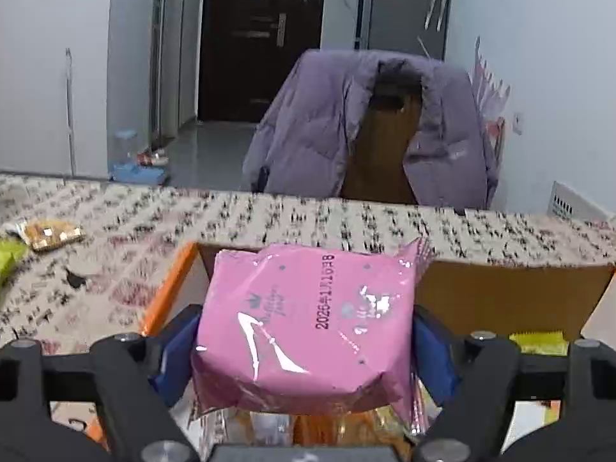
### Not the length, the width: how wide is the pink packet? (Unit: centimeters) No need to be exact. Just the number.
6

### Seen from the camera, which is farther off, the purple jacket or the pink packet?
purple jacket

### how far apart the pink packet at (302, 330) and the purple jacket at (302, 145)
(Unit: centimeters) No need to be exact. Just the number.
100

